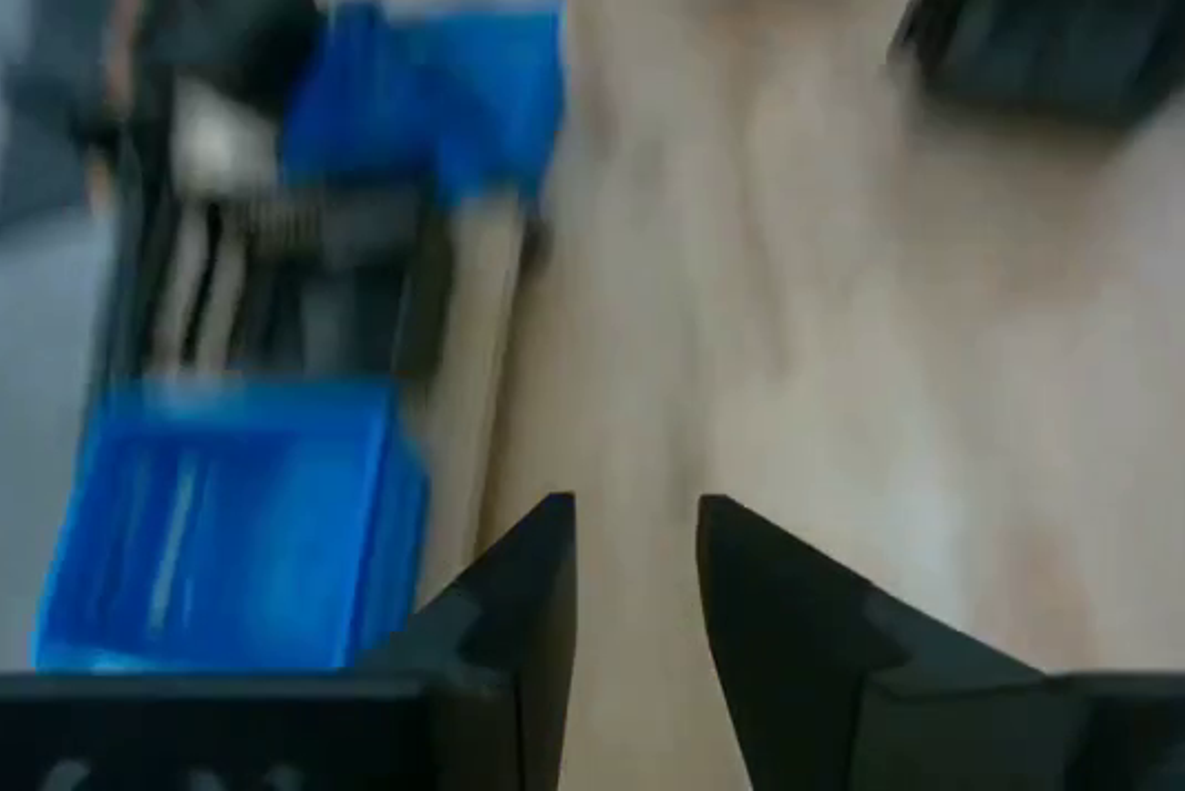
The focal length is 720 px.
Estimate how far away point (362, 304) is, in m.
0.38
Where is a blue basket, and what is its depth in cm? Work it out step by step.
Pixel: (235, 568)
Endpoints: (65, 526), (421, 526)
Span in the image = 421 - 65 = 356 px
Real span ~ 16.2 cm
Depth = focal length * real span / span in the image = 720 * 16.2 / 356 = 32.8 cm
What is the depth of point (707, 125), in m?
0.39
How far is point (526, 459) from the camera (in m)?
0.37
